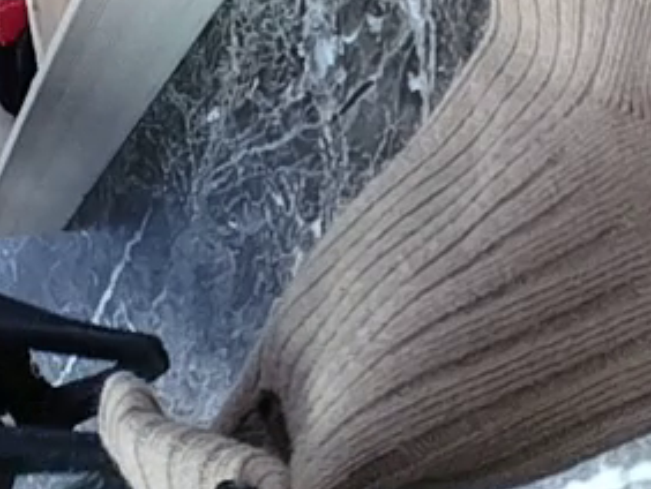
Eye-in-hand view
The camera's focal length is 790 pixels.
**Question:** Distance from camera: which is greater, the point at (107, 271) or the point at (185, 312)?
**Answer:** The point at (107, 271).

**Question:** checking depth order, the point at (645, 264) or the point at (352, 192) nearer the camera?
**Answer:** The point at (645, 264).

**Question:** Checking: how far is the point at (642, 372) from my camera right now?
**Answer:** 10.4 centimeters.

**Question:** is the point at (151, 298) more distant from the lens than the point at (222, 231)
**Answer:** Yes.

